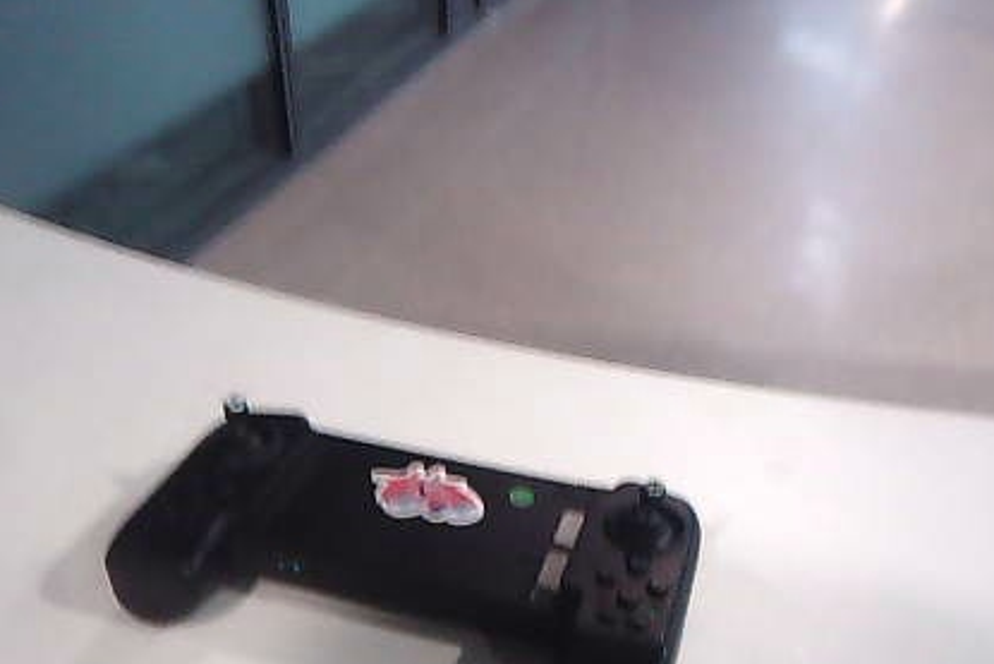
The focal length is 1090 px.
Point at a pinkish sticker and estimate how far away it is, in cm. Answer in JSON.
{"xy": [413, 492], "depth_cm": 45.0}
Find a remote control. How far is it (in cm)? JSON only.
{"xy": [583, 571], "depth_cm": 39.7}
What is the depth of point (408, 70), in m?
3.13
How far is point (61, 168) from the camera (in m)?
1.87
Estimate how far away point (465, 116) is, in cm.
289.5
